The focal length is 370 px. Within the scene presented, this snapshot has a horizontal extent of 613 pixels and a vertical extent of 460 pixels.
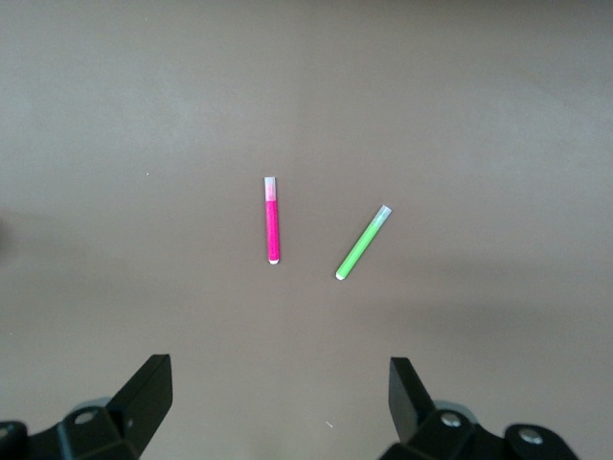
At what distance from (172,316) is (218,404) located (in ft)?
0.57

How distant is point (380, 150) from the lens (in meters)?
0.55

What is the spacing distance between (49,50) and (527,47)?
0.69 metres

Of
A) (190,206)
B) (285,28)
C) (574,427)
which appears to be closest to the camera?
(285,28)

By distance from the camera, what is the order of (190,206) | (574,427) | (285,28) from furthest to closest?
(574,427), (190,206), (285,28)

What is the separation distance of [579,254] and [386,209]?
1.009 ft

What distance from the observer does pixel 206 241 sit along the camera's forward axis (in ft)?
1.91

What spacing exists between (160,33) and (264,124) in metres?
0.20

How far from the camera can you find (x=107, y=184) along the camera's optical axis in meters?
0.57

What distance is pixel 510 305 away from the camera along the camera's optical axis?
22.88 inches

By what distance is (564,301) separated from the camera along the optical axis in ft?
1.89

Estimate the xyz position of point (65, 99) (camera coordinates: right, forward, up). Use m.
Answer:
(-0.366, 0.552, 0.199)

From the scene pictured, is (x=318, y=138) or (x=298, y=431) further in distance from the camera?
(x=298, y=431)

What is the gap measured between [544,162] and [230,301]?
0.52 metres

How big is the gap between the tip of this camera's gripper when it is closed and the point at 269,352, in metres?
0.47

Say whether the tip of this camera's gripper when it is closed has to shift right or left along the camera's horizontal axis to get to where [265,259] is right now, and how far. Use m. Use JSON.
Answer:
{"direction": "left", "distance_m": 0.057}

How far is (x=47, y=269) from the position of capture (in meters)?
0.60

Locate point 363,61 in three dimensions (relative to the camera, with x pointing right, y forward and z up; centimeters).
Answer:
(7.8, 53.0, 24.4)

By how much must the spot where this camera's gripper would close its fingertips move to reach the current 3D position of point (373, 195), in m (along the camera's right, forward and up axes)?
(0.108, 0.397, 0.115)

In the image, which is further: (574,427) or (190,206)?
(574,427)

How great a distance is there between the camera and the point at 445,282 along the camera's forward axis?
1.899 feet

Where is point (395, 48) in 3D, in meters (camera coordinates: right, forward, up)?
(0.123, 0.525, 0.261)

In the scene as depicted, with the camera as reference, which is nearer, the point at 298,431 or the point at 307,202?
the point at 307,202

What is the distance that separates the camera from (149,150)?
0.56 metres

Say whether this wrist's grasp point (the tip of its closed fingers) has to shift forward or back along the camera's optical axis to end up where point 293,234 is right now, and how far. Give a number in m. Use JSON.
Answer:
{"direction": "forward", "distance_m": 0.410}

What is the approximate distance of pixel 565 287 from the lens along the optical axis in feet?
1.88

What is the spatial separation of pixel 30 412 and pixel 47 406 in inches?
1.31
